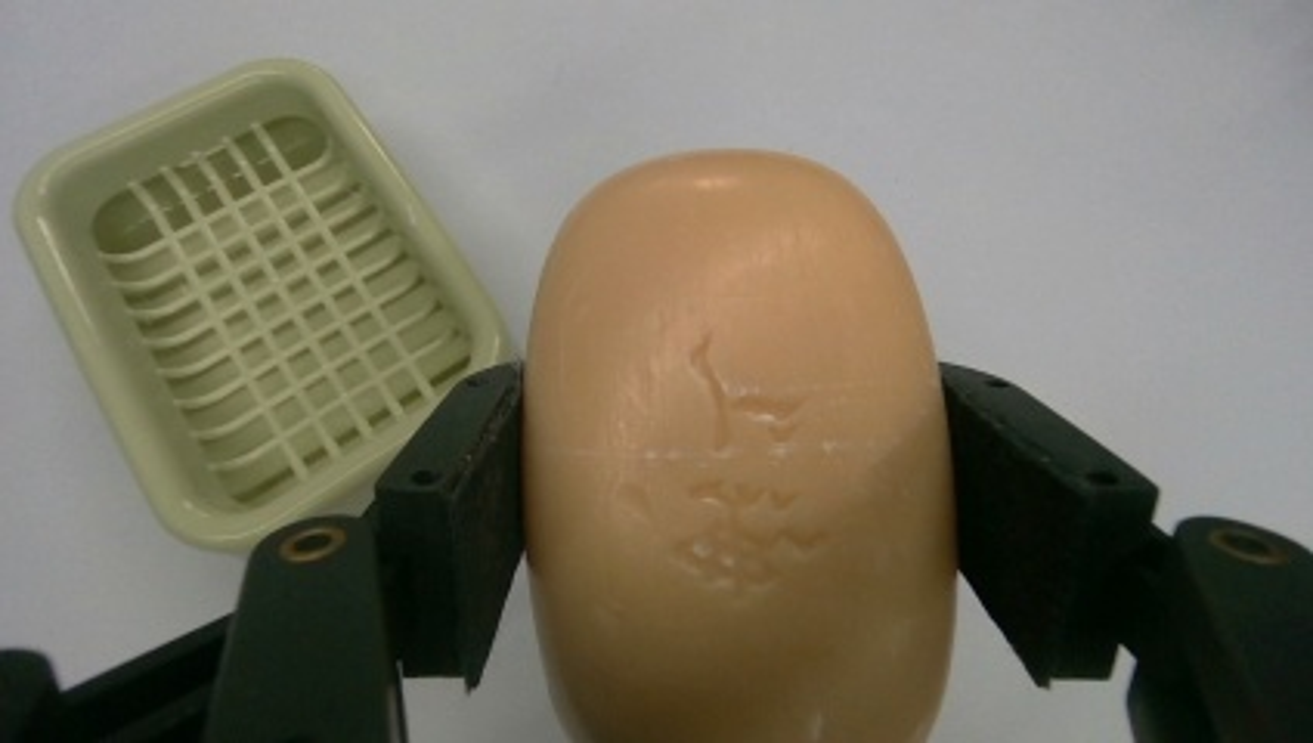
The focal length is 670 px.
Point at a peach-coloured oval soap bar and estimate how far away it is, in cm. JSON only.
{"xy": [741, 481], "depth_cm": 7.5}
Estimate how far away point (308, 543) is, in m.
0.067
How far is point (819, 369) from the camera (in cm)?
7.7
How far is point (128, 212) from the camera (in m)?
0.182
